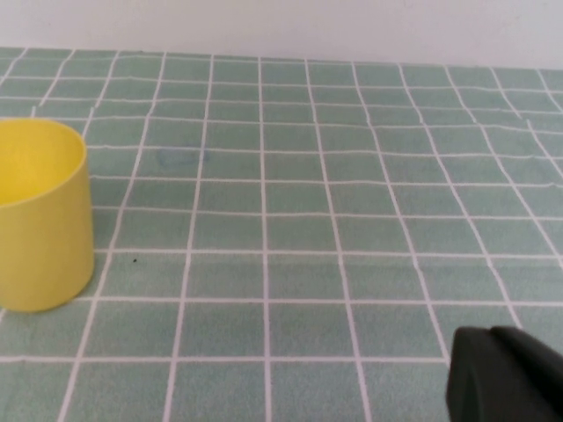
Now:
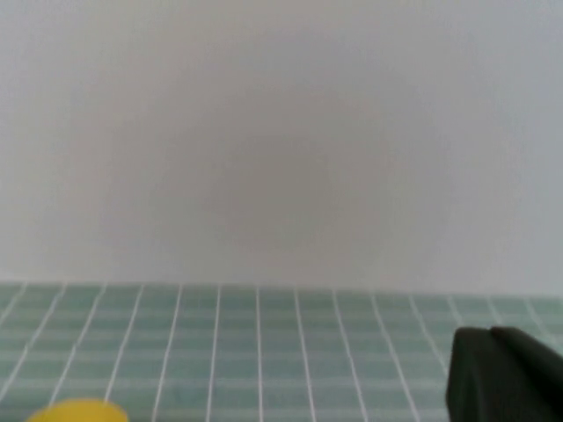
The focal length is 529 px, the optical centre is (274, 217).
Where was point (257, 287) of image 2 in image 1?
[258, 57]
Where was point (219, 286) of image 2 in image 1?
[212, 55]
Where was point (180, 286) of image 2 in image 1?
[165, 53]
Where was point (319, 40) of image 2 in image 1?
out of view
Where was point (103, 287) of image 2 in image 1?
[74, 50]
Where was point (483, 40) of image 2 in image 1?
out of view
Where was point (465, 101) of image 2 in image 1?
out of view
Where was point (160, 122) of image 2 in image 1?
out of view
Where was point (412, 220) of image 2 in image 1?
out of view
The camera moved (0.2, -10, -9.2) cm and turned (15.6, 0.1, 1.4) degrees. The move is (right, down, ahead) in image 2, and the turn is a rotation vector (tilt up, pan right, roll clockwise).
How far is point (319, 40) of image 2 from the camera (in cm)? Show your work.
Same point in image 1: out of view, so can't triangulate
Estimated depth ≈ 54.6 cm
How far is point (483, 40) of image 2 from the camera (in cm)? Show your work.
Same point in image 1: out of view, so can't triangulate
Estimated depth ≈ 54.9 cm
